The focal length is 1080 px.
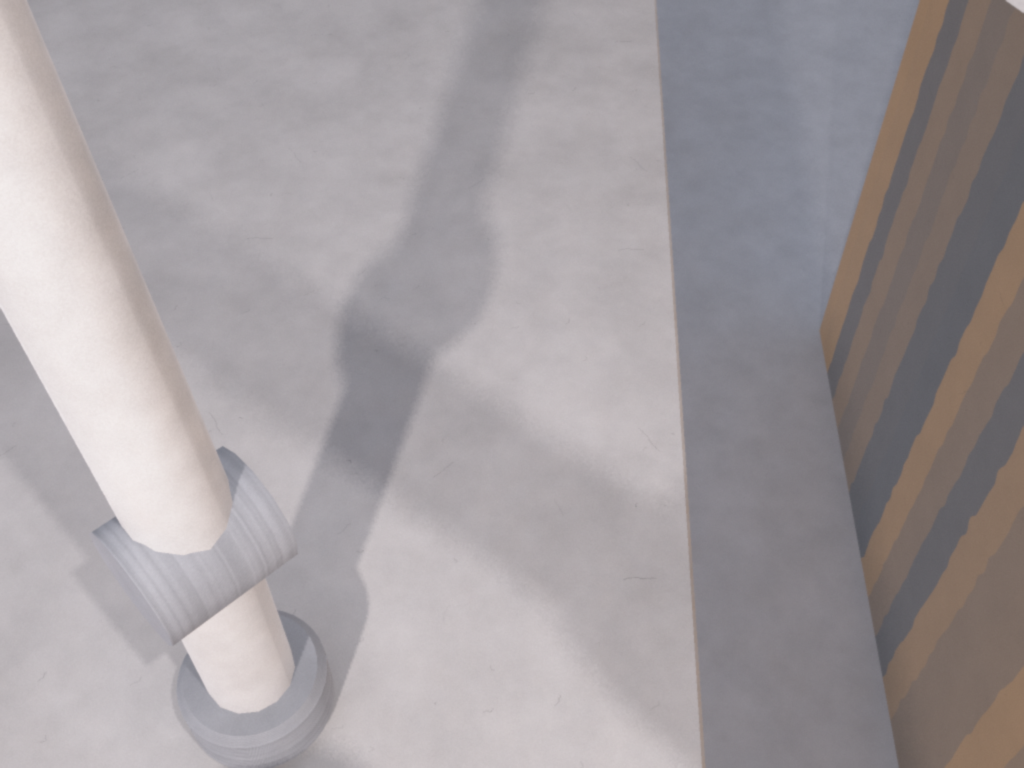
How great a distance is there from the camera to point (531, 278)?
2.405ft

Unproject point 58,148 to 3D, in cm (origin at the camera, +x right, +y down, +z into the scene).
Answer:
(-12.2, -6.3, 28.9)

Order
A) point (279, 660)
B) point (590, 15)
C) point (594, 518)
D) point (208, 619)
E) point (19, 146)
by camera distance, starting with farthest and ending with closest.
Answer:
1. point (590, 15)
2. point (594, 518)
3. point (279, 660)
4. point (208, 619)
5. point (19, 146)

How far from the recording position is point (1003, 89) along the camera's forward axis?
984 millimetres

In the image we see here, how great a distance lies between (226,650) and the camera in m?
0.451

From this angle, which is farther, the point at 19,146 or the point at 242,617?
the point at 242,617

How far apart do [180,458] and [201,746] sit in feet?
0.685

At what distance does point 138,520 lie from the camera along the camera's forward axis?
1.253 feet

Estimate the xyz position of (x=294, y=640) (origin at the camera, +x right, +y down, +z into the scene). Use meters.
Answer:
(-0.105, 0.124, 0.521)

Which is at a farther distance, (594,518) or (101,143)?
(101,143)

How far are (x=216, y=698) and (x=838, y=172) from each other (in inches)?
64.90

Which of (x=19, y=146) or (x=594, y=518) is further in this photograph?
(x=594, y=518)

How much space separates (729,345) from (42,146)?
1.414m

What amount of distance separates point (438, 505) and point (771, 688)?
2.613 feet

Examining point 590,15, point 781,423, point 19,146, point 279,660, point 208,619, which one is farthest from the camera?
point 781,423

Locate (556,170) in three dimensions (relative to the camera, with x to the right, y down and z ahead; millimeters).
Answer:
(33, -160, 808)

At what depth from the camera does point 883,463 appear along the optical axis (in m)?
1.302

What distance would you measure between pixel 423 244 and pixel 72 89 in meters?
0.353

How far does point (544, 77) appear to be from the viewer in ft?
2.911

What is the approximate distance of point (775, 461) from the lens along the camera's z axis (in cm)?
148.3

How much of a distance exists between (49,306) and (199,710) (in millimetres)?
255

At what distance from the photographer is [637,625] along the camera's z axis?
56.3cm

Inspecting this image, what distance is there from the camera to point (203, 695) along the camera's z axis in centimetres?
50.3
